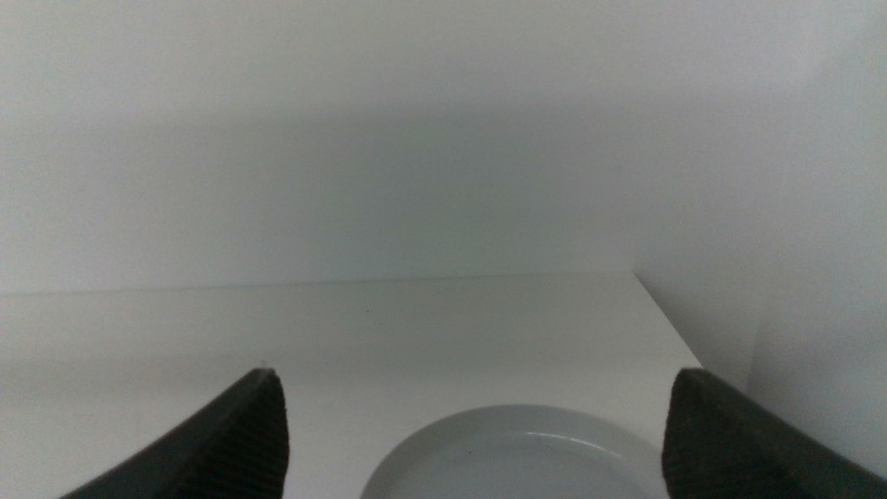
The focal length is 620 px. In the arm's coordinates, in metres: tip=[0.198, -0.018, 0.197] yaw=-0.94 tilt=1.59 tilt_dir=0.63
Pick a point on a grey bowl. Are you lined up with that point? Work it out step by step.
Grey bowl: pixel (520, 458)
Going straight down, the gripper lands: below the image
Offset right in the image ≈ 0.034 m
Offset up in the image ≈ 0.229 m
Image right, in the arm's axes = (cos(yaw), sin(yaw)) = (cos(-0.94), sin(-0.94)) = (0.590, -0.808)
Image up, in the arm's axes = (-sin(yaw), cos(yaw)) = (0.808, 0.590)
Move = offset right · image right + offset up · image up = 0.034 · (0.590, -0.808) + 0.229 · (0.808, 0.590) = (0.205, 0.108) m
New position = tip + move = (0.198, -0.018) + (0.205, 0.108) = (0.403, 0.090) m
Distance to move = √(0.205² + 0.108²) = 0.232 m
Lined up (within 0.02 m)? 0.232 ≥ 0.02, so no
